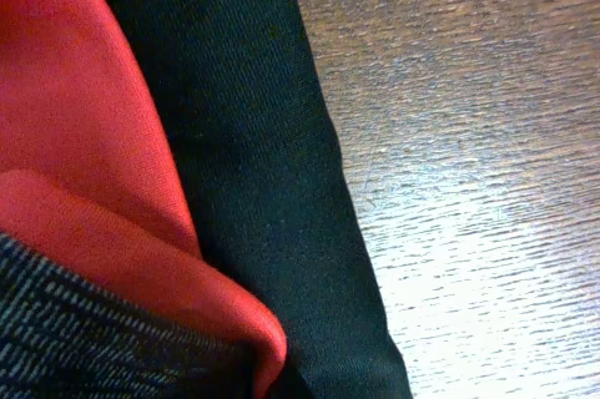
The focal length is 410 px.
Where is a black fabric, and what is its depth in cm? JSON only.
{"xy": [221, 49], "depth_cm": 7.8}
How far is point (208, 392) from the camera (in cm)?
7.0
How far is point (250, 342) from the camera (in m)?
0.09
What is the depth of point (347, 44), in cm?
8.8
